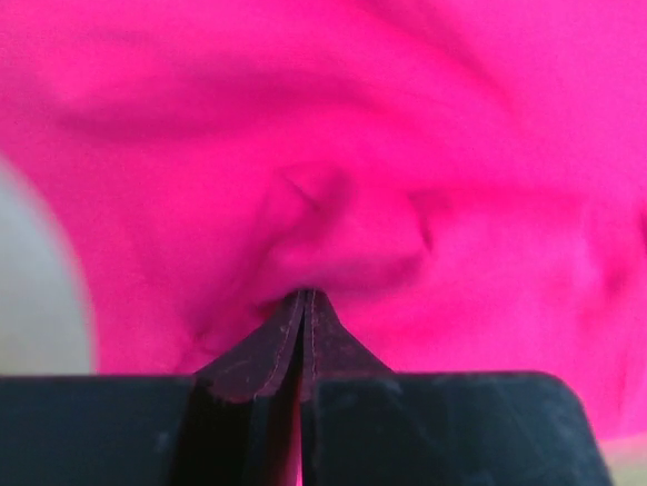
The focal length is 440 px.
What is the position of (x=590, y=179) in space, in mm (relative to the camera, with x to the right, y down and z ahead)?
(98, -23, 158)

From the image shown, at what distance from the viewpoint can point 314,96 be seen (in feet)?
0.448

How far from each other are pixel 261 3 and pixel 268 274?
80 millimetres

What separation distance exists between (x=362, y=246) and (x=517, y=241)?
0.192 feet

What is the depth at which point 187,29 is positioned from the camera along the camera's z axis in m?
0.121

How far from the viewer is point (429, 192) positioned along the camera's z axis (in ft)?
0.498

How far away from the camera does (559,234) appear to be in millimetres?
159

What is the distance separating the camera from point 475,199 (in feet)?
0.496

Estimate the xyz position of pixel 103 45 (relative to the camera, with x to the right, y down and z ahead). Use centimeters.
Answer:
(-6.0, -5.4, 11.9)

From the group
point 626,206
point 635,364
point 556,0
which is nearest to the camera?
point 556,0

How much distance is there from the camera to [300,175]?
0.142 m

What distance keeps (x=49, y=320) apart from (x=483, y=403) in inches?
6.10

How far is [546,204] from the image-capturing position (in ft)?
0.515

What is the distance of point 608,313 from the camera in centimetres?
17.5

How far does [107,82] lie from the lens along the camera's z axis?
0.397 feet

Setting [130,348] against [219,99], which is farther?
[130,348]

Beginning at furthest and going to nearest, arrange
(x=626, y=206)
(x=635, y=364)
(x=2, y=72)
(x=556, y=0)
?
(x=635, y=364)
(x=626, y=206)
(x=556, y=0)
(x=2, y=72)

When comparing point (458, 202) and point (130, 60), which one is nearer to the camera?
point (130, 60)

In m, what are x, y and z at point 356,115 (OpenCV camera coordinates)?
(0.011, -0.041, 0.140)

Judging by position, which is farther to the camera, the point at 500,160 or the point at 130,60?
the point at 500,160

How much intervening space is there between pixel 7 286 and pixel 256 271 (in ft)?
0.265

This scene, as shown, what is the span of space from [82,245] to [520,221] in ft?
0.487

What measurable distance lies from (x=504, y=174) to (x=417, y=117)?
3.8cm
